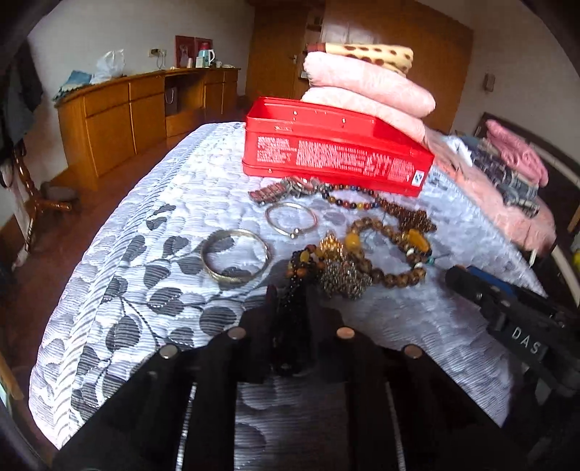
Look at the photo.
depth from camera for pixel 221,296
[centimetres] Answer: 12.9 cm
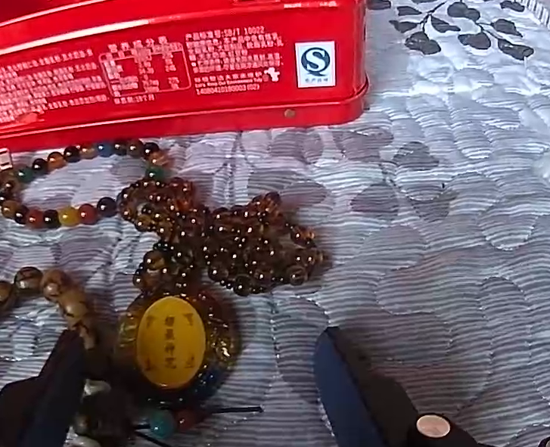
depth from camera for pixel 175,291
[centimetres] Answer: 13.7 cm
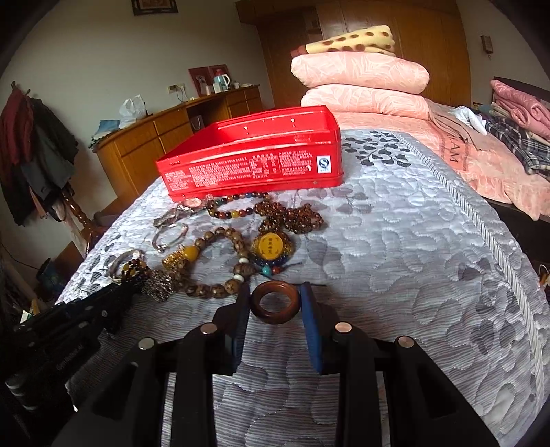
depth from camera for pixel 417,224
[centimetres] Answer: 16.4 cm
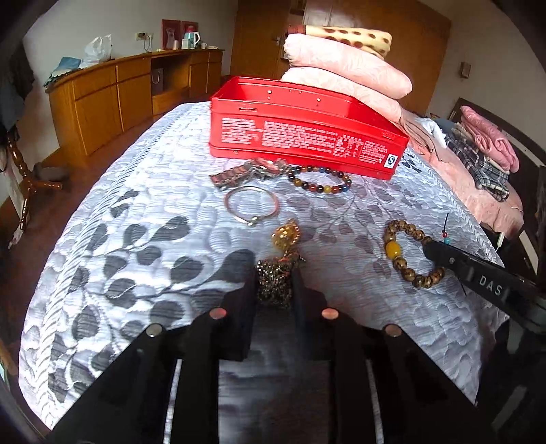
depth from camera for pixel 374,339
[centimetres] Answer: 6.6 cm
